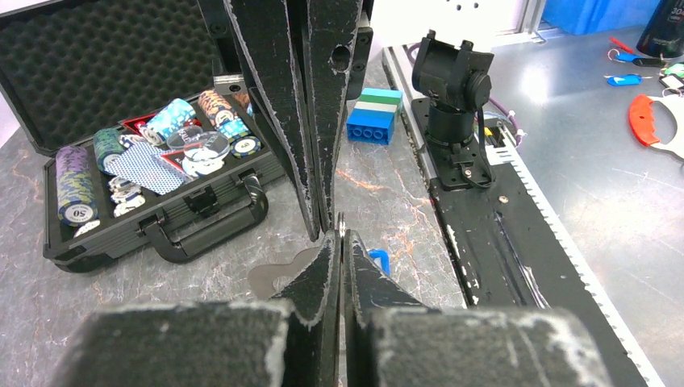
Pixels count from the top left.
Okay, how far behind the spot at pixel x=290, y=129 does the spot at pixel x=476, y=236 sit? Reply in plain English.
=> The distance from the camera to the spot at pixel x=476, y=236 exceeds that to the spot at pixel x=290, y=129 by 10.2 inches.
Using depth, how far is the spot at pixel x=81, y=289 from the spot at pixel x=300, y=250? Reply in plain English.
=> From the spot at pixel x=81, y=289 to the spot at pixel x=300, y=250 it is 10.1 inches.
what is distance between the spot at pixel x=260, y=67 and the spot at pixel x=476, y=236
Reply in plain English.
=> Measured in 3D, the distance from the spot at pixel x=260, y=67 to the spot at pixel x=476, y=236 is 13.3 inches.
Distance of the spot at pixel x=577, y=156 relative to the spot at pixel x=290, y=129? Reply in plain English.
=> The real-world distance between the spot at pixel x=290, y=129 and the spot at pixel x=577, y=156 is approximately 18.2 inches.
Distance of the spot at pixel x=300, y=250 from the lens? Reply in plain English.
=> The distance from the camera to the spot at pixel x=300, y=250 is 16.1 inches.
